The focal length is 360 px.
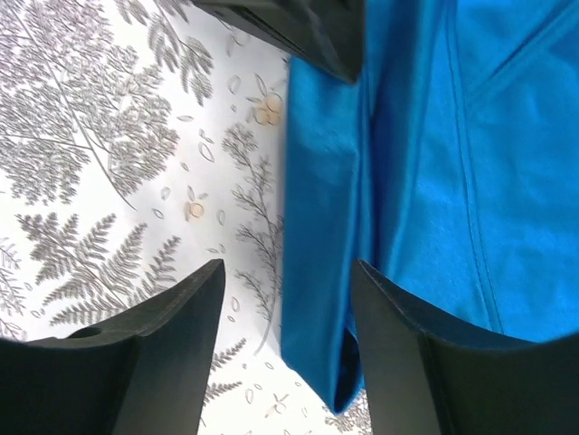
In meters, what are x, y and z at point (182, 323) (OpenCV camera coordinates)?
(-0.028, 0.026, 0.091)

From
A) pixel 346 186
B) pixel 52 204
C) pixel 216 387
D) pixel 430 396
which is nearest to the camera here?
pixel 430 396

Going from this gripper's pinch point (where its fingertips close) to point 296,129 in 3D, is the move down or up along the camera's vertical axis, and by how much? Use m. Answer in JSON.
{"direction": "up", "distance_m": 0.066}

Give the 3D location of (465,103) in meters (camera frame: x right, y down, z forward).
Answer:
(0.095, -0.063, 0.190)

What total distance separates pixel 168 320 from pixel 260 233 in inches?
4.70

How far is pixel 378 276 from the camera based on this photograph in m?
0.119

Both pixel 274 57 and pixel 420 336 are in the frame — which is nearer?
pixel 420 336

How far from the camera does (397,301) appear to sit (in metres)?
0.096

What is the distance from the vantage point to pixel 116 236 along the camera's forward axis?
7.84 inches

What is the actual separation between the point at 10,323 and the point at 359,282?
8.18 inches

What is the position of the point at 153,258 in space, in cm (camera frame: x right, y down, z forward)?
(-7.8, 2.1, 20.2)

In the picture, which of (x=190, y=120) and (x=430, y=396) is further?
(x=190, y=120)

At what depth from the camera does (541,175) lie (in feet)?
0.648

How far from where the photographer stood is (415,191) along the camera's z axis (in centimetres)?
18.9

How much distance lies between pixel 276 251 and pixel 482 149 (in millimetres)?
128

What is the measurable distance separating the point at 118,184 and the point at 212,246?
0.061 m

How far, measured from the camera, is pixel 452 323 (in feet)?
0.267

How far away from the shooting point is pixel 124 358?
61 mm

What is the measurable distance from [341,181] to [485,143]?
0.088 m

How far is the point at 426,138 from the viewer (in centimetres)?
19.0

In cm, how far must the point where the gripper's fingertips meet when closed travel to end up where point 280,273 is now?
5.7

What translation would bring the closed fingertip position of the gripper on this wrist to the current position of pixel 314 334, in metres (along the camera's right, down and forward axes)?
(0.014, 0.039, 0.033)

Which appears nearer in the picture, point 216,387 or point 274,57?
point 274,57

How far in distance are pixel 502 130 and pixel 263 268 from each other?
0.502 feet

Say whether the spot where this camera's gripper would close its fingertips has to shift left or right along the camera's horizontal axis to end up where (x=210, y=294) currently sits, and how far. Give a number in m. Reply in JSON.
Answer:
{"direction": "left", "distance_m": 0.026}

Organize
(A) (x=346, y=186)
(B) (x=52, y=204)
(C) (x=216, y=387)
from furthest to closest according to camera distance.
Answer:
(C) (x=216, y=387)
(B) (x=52, y=204)
(A) (x=346, y=186)

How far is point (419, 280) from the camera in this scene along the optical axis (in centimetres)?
19.5
